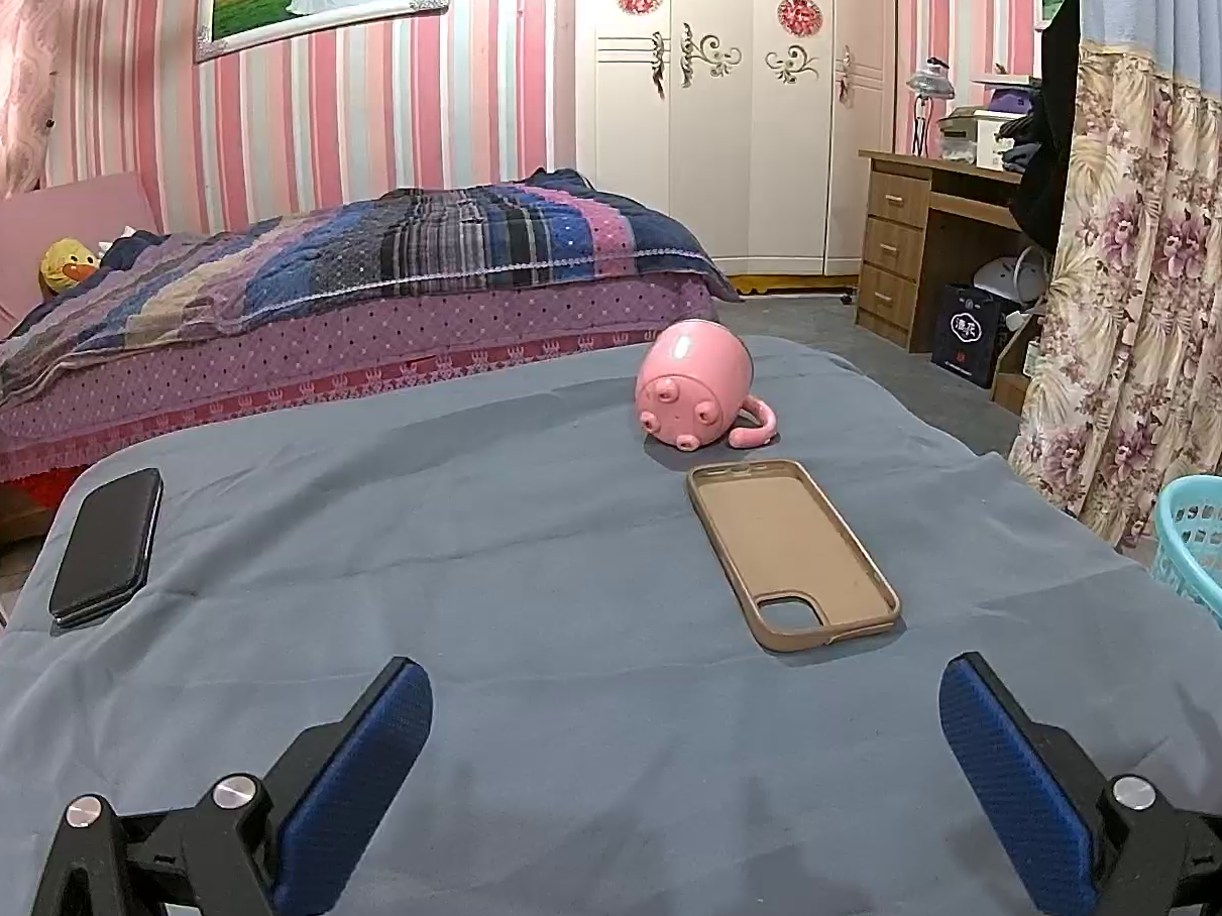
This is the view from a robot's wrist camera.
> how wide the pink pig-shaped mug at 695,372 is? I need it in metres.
Something like 0.080 m.
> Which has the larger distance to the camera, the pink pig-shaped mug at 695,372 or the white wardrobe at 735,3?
The white wardrobe is more distant.
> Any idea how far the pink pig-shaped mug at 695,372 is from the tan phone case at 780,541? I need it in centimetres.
Somewhere around 13.3 cm.
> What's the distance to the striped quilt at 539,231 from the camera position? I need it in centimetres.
119.9 cm or so.
